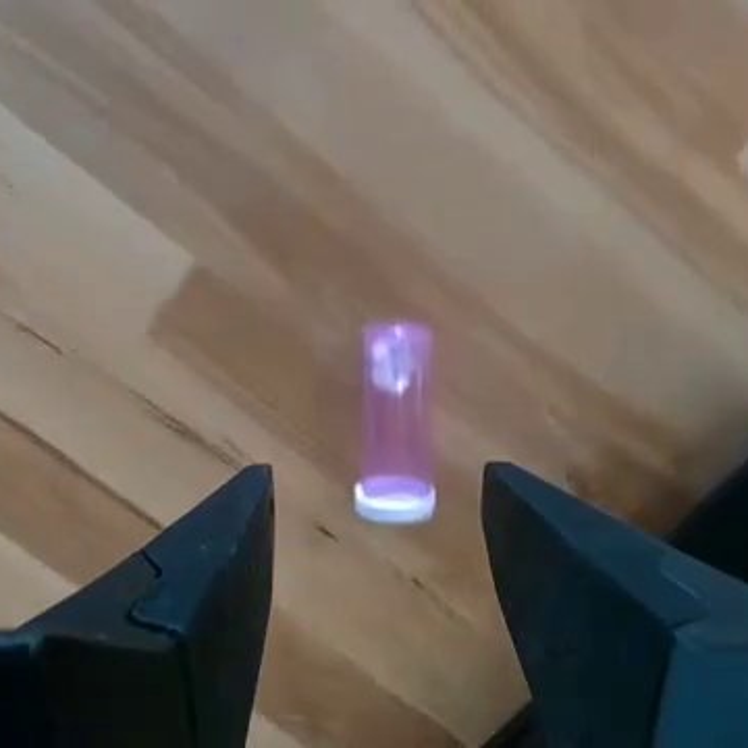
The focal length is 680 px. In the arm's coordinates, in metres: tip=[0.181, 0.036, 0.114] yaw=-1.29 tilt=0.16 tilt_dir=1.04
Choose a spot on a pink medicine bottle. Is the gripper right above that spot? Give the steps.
Pink medicine bottle: pixel (395, 418)
Where the gripper would land: (397, 339)
Gap right in the picture ≈ 0.001 m
Gap up in the picture ≈ -0.029 m
Picture right, in the arm's axes = (cos(yaw), sin(yaw)) = (cos(-1.29), sin(-1.29)) = (0.277, -0.961)
Picture up, in the arm's axes = (-sin(yaw), cos(yaw)) = (0.961, 0.277)
Move = gap right × picture right + gap up × picture up = 0.001 × (0.277, -0.961) + (-0.029) × (0.961, 0.277) = (-0.028, -0.009) m
Goal = tip + move = (0.181, 0.036) + (-0.028, -0.009) = (0.153, 0.027) m
Distance to move = √((-0.028)² + (-0.009)²) = 0.029 m
Lined up (within 0.02 m)? 0.029 ≥ 0.02, so no
